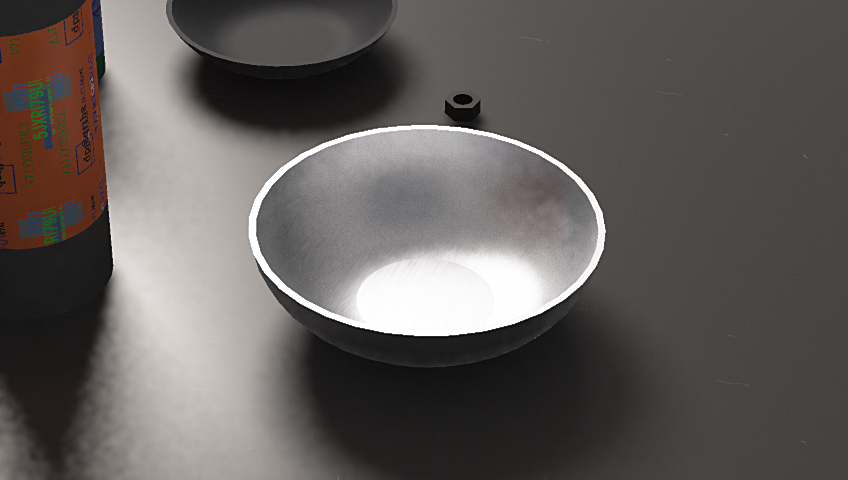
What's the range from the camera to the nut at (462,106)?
116.2 cm
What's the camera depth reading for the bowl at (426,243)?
107.2 cm
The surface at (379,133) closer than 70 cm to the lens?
no
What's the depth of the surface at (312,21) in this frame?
123.6 cm
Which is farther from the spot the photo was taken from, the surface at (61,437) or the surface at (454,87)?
the surface at (454,87)
